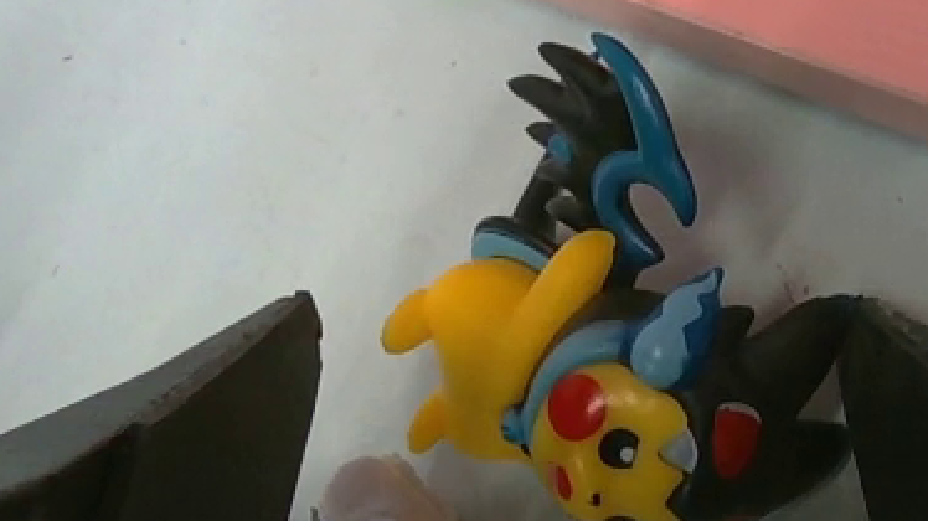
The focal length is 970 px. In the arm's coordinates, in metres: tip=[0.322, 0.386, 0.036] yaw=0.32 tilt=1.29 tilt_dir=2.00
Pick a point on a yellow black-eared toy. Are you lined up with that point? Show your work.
Yellow black-eared toy: pixel (641, 398)
Where the gripper would land, going straight down: (576, 322)
Gap right in the picture ≈ 0.018 m
Gap up in the picture ≈ -0.016 m
Picture right, in the arm's axes = (cos(yaw), sin(yaw)) = (cos(0.32), sin(0.32)) = (0.949, 0.315)
Picture up, in the arm's axes = (-sin(yaw), cos(yaw)) = (-0.315, 0.949)
Move = gap right · picture right + gap up · picture up = 0.018 · (0.949, 0.315) + (-0.016) · (-0.315, 0.949) = (0.022, -0.010) m
Target = tip + move = (0.322, 0.386) + (0.022, -0.010) = (0.344, 0.376) m
Distance to move = √(0.022² + (-0.010)²) = 0.024 m
Lined up (within 0.02 m)? 0.024 ≥ 0.02, so no
